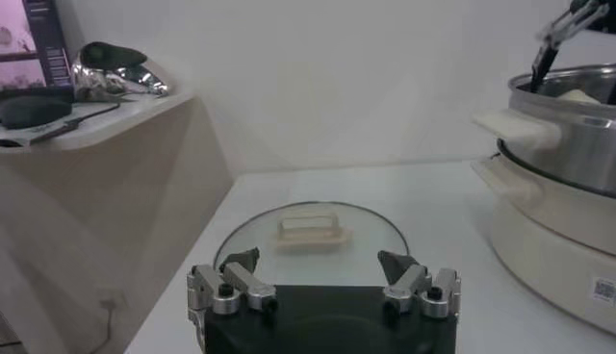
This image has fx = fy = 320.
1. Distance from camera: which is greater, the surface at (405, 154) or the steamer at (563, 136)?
the surface at (405, 154)
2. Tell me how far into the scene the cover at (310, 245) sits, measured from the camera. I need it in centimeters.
48 centimeters
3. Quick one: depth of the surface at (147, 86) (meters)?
0.63 meters
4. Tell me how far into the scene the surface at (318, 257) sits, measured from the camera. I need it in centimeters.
46 centimeters
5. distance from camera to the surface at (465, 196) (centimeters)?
56 centimeters
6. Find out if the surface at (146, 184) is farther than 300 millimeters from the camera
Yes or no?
yes
